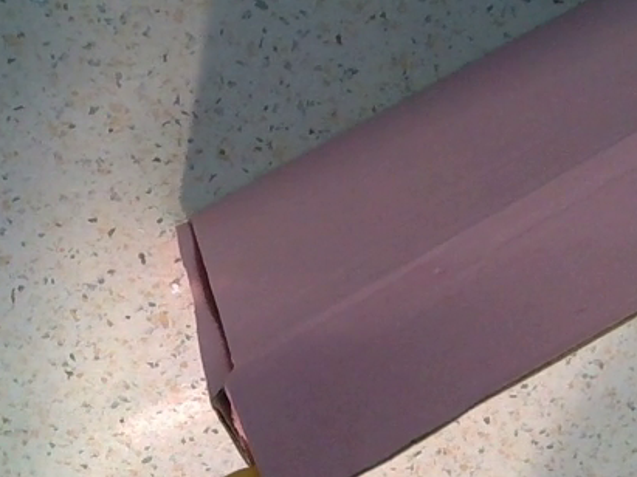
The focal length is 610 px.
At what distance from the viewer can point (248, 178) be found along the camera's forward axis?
8.63 inches

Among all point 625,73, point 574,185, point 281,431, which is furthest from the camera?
point 625,73

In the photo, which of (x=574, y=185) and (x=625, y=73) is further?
(x=625, y=73)

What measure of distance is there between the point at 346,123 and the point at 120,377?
0.127 m

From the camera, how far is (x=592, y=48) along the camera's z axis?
0.169 m

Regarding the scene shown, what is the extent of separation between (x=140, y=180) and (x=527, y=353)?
0.514 ft

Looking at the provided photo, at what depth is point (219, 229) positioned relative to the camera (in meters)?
0.181

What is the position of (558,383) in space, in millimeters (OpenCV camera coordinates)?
(104, 63, 266)

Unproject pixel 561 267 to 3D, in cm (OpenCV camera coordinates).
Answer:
(3.9, 0.5, 9.9)

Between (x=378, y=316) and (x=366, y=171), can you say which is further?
(x=366, y=171)

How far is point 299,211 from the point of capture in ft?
0.528

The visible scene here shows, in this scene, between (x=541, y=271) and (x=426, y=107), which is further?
(x=426, y=107)

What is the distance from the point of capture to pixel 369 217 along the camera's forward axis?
5.33 inches

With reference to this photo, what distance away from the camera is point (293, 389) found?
0.093m

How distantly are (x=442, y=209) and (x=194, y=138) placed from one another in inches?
4.59

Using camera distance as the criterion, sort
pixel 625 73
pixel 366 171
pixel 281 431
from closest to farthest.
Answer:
pixel 281 431 < pixel 625 73 < pixel 366 171

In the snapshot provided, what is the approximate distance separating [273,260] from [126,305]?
0.103 m

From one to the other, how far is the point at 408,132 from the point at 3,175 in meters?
0.135

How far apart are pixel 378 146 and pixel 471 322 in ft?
0.316

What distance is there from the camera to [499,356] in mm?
91

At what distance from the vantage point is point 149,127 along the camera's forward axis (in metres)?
0.208

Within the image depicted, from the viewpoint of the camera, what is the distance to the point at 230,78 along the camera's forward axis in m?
0.211

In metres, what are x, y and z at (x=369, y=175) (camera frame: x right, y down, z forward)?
(0.013, -0.016, 0.161)
